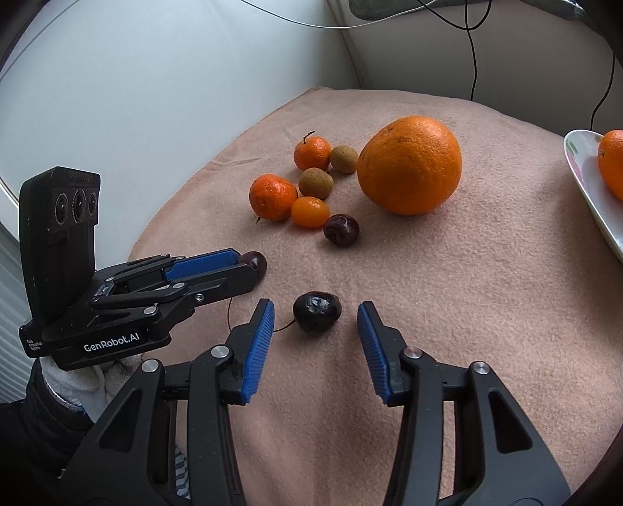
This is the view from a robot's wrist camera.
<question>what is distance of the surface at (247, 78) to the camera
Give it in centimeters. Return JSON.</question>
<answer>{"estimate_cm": 29.3}</answer>
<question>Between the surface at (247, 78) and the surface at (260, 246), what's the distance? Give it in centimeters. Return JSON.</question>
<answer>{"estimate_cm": 28.6}</answer>
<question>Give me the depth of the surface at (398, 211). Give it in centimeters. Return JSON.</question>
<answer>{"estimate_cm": 14.3}</answer>
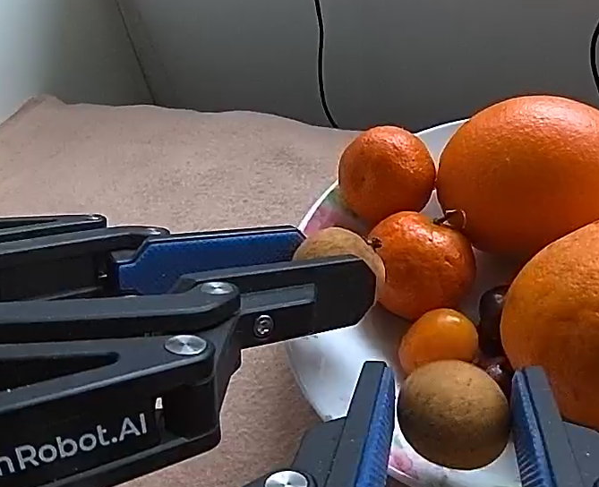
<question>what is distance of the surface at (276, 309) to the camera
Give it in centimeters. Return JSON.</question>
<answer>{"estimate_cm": 12.0}</answer>
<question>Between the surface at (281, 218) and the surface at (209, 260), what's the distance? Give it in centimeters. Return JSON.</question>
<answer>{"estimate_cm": 11.8}</answer>
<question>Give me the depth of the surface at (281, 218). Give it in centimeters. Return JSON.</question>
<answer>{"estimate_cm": 26.9}</answer>
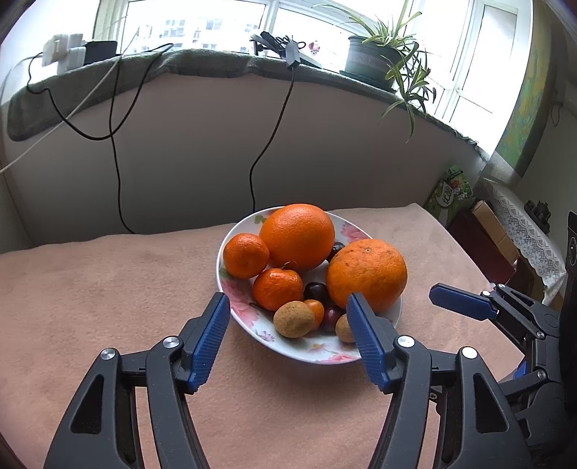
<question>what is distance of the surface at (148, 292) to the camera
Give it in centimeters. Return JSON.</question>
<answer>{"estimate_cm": 17.7}</answer>
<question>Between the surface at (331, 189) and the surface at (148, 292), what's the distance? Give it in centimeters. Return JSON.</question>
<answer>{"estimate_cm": 42.0}</answer>
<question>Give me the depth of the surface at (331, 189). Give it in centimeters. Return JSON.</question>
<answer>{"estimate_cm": 50.0}</answer>
